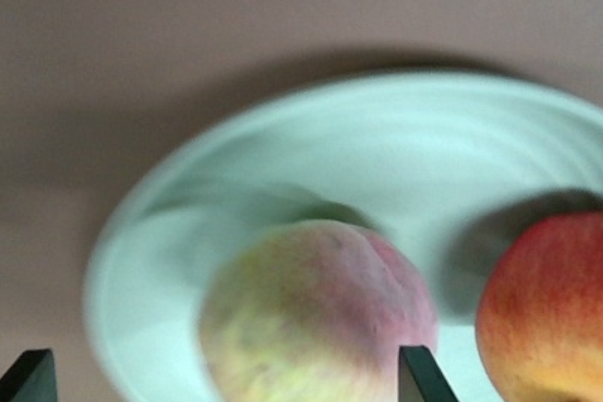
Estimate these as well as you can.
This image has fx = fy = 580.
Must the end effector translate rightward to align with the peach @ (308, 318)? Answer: yes
